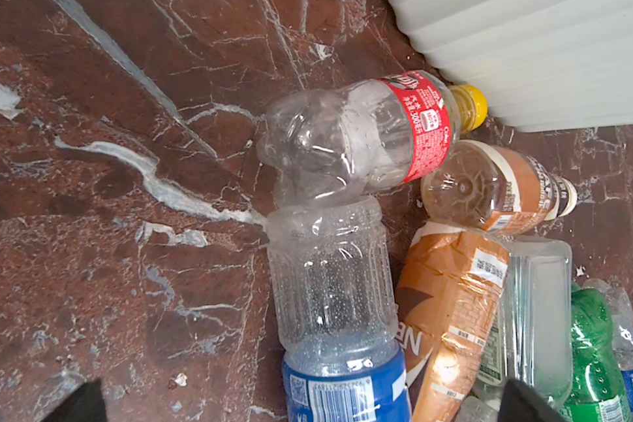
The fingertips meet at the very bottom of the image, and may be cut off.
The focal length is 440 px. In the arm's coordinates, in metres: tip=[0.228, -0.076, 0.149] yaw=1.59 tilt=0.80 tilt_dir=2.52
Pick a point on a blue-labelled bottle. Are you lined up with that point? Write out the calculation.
Blue-labelled bottle: pixel (349, 411)
Where the gripper would land, going straight down: (141, 311)
Offset right in the image ~ 0.081 m
Offset up in the image ~ -0.041 m
Image right, in the arm's axes = (cos(yaw), sin(yaw)) = (cos(1.59), sin(1.59)) = (-0.019, 1.000)
Image up, in the arm's axes = (-sin(yaw), cos(yaw)) = (-1.000, -0.019)
Move = offset right * image right + offset up * image up = 0.081 * (-0.019, 1.000) + (-0.041) * (-1.000, -0.019) = (0.039, 0.082) m
Goal = tip + move = (0.228, -0.076) + (0.039, 0.082) = (0.267, 0.006) m
Length of the move = sqrt(0.039**2 + 0.082**2) = 0.091 m
Lined up (within 0.02 m)? 0.091 >= 0.02, so no
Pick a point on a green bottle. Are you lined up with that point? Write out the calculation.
Green bottle: pixel (597, 408)
Where the gripper would land, going straight down: (141, 311)
Offset right in the image ~ 0.307 m
Offset up in the image ~ -0.083 m
Image right, in the arm's axes = (cos(yaw), sin(yaw)) = (cos(1.59), sin(1.59)) = (-0.019, 1.000)
Image up, in the arm's axes = (-sin(yaw), cos(yaw)) = (-1.000, -0.019)
Move = offset right * image right + offset up * image up = 0.307 * (-0.019, 1.000) + (-0.083) * (-1.000, -0.019) = (0.077, 0.309) m
Goal = tip + move = (0.228, -0.076) + (0.077, 0.309) = (0.305, 0.233) m
Length of the move = sqrt(0.077**2 + 0.309**2) = 0.318 m
Lined up (within 0.02 m)? 0.318 >= 0.02, so no
